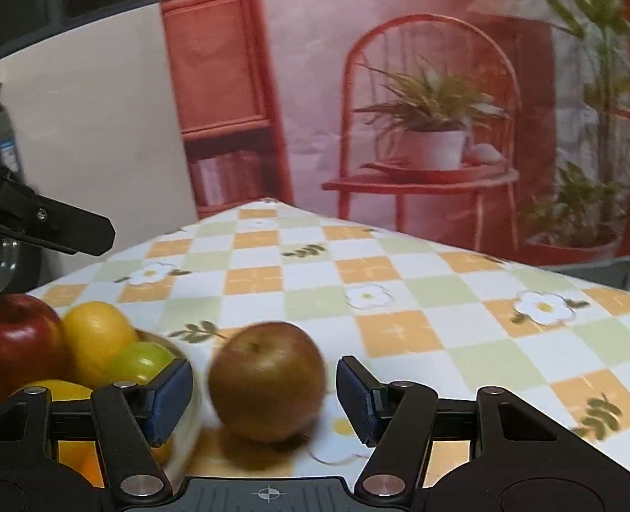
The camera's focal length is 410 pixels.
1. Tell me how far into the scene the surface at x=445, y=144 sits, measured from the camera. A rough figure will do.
The depth is 0.83 m.
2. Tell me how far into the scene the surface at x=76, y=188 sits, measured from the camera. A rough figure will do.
The depth is 1.12 m.
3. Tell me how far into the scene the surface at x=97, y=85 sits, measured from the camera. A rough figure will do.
The depth is 1.00 m.
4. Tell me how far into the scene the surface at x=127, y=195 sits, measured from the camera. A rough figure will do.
The depth is 1.14 m.
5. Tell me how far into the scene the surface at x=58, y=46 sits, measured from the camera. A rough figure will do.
The depth is 0.94 m.
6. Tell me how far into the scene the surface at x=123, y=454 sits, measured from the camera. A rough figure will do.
The depth is 0.06 m.
